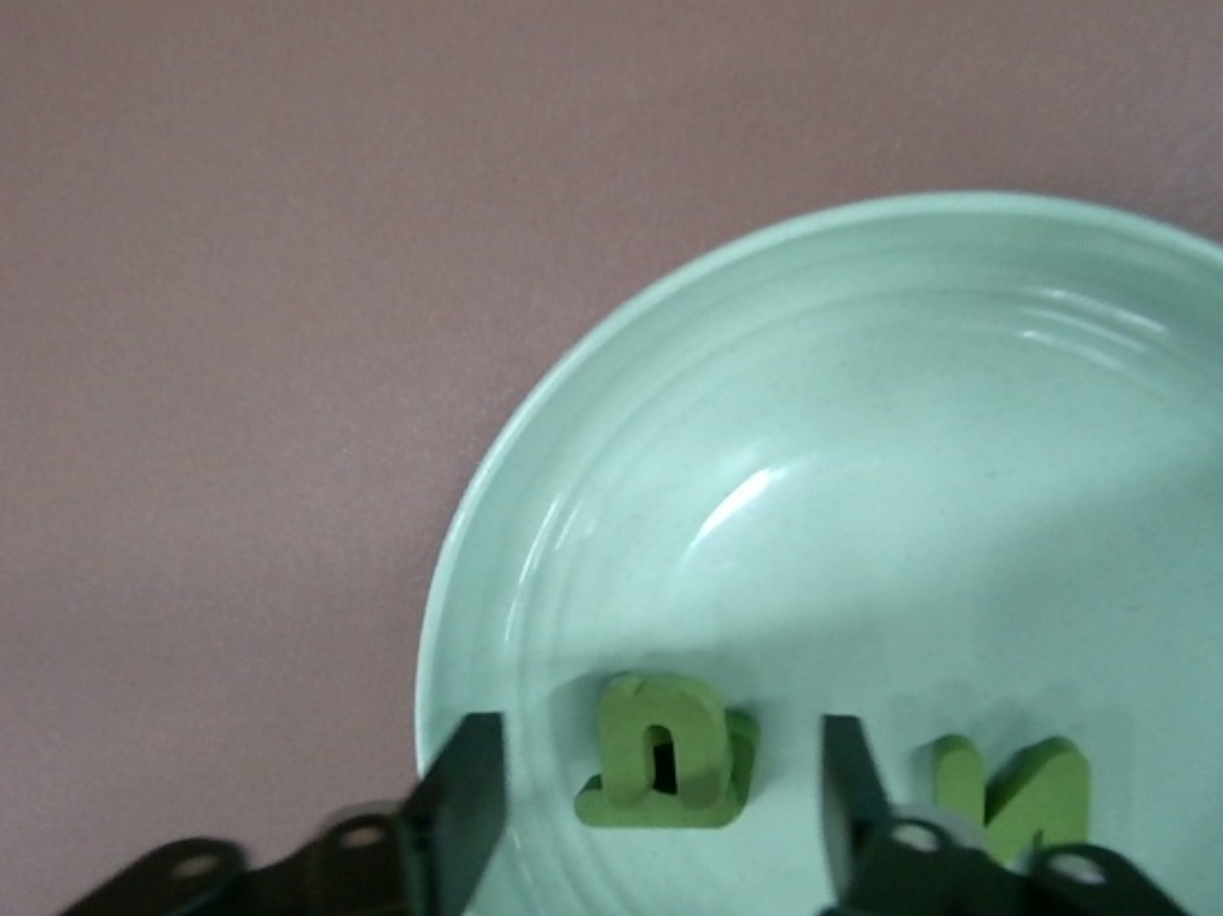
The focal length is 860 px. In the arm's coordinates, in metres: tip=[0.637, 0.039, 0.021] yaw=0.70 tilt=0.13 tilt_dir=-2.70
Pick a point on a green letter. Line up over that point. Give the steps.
Green letter: pixel (665, 753)
Spot straight below the gripper: (661, 780)
Offset right in the image ≈ 0.000 m
Offset up in the image ≈ 0.004 m
Image right, in the arm's axes = (cos(yaw), sin(yaw)) = (cos(0.70), sin(0.70)) = (0.765, 0.644)
Image up, in the arm's axes = (-sin(yaw), cos(yaw)) = (-0.644, 0.765)
Move = offset right × image right + offset up × image up = 0.000 × (0.765, 0.644) + 0.004 × (-0.644, 0.765) = (-0.003, 0.003) m
Goal = tip + move = (0.637, 0.039) + (-0.003, 0.003) = (0.634, 0.042) m
Distance to move = √((-0.003)² + 0.003²) = 0.004 m
Lined up before moving (within 0.02 m)? 0.004 < 0.02, so yes
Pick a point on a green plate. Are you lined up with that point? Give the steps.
Green plate: pixel (1149, 409)
Spot straight below the gripper: (661, 780)
Offset right in the image ≈ 0.094 m
Offset up in the image ≈ 0.070 m
Image right, in the arm's axes = (cos(yaw), sin(yaw)) = (cos(0.70), sin(0.70)) = (0.765, 0.644)
Image up, in the arm's axes = (-sin(yaw), cos(yaw)) = (-0.644, 0.765)
Move = offset right × image right + offset up × image up = 0.094 × (0.765, 0.644) + 0.070 × (-0.644, 0.765) = (0.027, 0.114) m
Goal = tip + move = (0.637, 0.039) + (0.027, 0.114) = (0.664, 0.153) m
Distance to move = √(0.027² + 0.114²) = 0.117 m
Lined up (within 0.02 m)? 0.117 ≥ 0.02, so no
